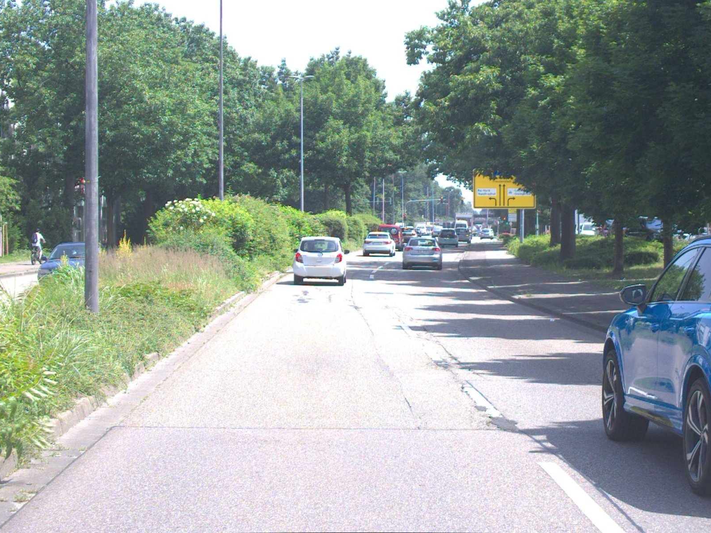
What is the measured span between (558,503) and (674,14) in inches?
790

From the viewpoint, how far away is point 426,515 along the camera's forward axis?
8626 mm

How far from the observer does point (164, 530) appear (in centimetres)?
807

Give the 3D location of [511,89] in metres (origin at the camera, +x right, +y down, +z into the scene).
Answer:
(5.49, -6.18, 53.62)

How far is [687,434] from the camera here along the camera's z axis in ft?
32.1

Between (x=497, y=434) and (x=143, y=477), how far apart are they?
12.2ft

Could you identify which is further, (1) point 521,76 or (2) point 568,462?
(1) point 521,76

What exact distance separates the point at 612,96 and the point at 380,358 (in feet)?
34.2

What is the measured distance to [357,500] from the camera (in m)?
9.17

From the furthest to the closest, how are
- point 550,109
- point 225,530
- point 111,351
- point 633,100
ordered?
point 550,109
point 633,100
point 111,351
point 225,530

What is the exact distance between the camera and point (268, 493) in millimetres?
9278

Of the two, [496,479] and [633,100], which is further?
[633,100]

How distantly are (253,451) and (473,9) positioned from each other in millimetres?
49647

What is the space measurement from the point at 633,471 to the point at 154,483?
3266 millimetres

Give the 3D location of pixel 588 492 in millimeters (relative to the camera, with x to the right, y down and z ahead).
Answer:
(1454, 1400, 9505)

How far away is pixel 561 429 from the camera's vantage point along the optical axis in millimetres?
12961

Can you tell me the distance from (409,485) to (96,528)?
91.0 inches

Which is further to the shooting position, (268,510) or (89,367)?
(89,367)

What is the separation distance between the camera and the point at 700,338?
950cm

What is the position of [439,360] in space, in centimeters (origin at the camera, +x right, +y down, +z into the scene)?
(112, 124, 2031)

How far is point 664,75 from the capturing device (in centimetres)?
2801

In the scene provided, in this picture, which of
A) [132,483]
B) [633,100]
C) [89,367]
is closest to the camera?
[132,483]

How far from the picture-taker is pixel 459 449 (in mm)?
11571
